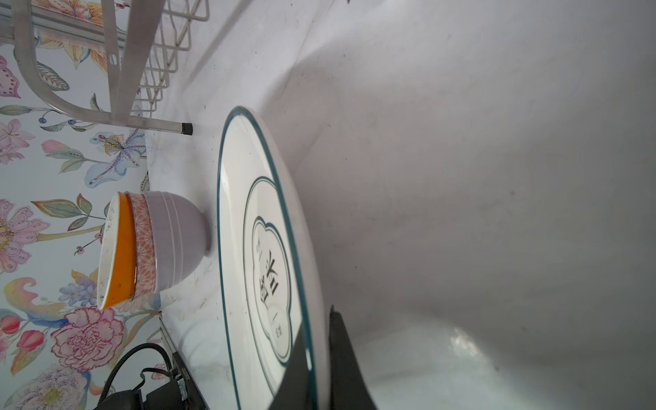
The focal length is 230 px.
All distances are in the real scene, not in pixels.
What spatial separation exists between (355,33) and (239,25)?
0.451ft

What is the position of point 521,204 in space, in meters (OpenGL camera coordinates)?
(0.065, -0.003, -0.074)

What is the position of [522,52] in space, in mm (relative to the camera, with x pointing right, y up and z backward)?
(62, 40, -70)

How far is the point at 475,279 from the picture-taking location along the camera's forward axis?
0.09 metres

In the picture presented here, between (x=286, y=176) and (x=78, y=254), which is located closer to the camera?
(x=286, y=176)

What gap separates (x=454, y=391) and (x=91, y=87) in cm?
90.8

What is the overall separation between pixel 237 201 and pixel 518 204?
18.3 cm

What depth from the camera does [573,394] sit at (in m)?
0.07

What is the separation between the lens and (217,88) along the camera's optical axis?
0.25 meters

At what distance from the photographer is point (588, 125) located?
0.06m

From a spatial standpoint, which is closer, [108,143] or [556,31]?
[556,31]

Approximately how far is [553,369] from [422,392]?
0.178 ft

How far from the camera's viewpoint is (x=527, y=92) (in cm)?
7.0

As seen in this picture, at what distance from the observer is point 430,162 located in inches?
3.64

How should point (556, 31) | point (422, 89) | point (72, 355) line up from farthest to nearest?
point (72, 355) → point (422, 89) → point (556, 31)

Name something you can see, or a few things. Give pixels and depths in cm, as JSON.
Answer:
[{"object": "white plate", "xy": [262, 248], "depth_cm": 16.7}]

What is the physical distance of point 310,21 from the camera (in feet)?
0.44

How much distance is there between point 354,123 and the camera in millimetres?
117
